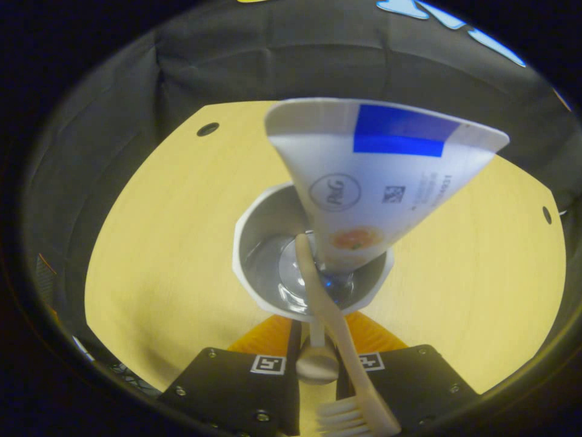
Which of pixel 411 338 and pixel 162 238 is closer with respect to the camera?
pixel 411 338

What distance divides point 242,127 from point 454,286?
2.234ft

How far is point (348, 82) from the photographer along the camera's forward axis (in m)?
0.372

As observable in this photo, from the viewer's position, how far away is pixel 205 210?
15.07 inches

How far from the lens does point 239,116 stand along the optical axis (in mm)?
553

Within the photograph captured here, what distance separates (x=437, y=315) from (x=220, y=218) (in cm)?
44.8

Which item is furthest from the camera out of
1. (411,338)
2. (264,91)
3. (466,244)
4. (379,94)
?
(264,91)

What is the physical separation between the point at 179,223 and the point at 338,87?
543 mm

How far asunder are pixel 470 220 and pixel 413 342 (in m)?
0.304

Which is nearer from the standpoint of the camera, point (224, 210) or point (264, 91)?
point (224, 210)

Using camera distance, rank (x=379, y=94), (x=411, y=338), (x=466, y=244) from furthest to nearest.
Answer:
(x=379, y=94)
(x=466, y=244)
(x=411, y=338)

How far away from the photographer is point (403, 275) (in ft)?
0.874

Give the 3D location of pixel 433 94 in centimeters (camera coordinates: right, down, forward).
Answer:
(32.4, -34.7, 28.0)

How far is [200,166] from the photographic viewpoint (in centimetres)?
45.4

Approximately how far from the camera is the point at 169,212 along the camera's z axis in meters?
0.399

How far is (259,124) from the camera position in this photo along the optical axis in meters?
0.509

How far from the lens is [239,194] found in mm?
389

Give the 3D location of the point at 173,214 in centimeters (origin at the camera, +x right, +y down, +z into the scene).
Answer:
(-27.5, -1.2, 39.4)

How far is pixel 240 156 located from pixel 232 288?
0.336 m

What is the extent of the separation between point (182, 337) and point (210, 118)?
75.1 cm

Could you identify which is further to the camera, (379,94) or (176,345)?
(379,94)

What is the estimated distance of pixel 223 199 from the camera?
0.389 meters

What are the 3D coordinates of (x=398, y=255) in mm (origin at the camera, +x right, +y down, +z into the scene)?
(178, 71, 285)
